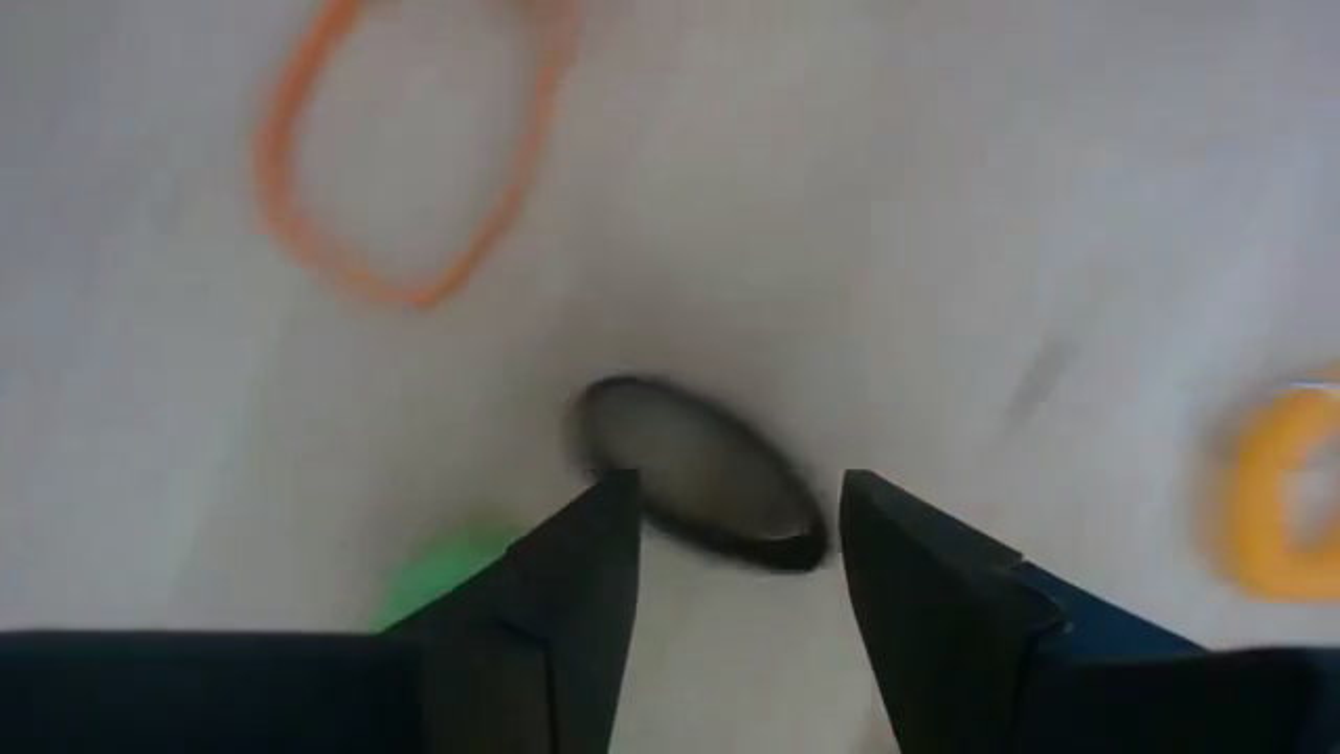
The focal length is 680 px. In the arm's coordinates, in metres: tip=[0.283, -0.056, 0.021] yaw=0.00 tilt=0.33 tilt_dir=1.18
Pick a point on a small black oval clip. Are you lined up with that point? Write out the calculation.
Small black oval clip: at (702, 480)
Going straight down, the gripper lands at: (708, 472)
Gap right in the image ≈ -0.001 m
Gap up in the image ≈ -0.002 m
Image right, in the arm's axes = (cos(yaw), sin(yaw)) = (cos(0.00), sin(0.00)) = (1.000, 0.000)
Image up, in the arm's axes = (-sin(yaw), cos(yaw)) = (0.000, 1.000)
Move = gap right · image right + gap up · image up = -0.001 · (1.000, 0.000) + (-0.002) · (0.000, 1.000) = (-0.001, -0.002) m
Goal = tip + move = (0.283, -0.056) + (-0.001, -0.002) = (0.282, -0.058) m
Distance to move = √((-0.001)² + (-0.002)²) = 0.002 m
Lined up (within 0.02 m)? 0.002 < 0.02, so yes
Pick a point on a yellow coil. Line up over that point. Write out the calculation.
Yellow coil: at (1278, 503)
Going straight down, the gripper lands at: (708, 472)
Gap right in the image ≈ 0.132 m
Gap up in the image ≈ -0.010 m
Image right, in the arm's axes = (cos(yaw), sin(yaw)) = (cos(0.00), sin(0.00)) = (1.000, 0.000)
Image up, in the arm's axes = (-sin(yaw), cos(yaw)) = (0.000, 1.000)
Move = gap right · image right + gap up · image up = 0.132 · (1.000, 0.000) + (-0.010) · (0.000, 1.000) = (0.132, -0.010) m
Goal = tip + move = (0.283, -0.056) + (0.132, -0.010) = (0.415, -0.066) m
Distance to move = √(0.132² + (-0.010)²) = 0.132 m
Lined up before moving (within 0.02 m)? 0.132 ≥ 0.02, so no
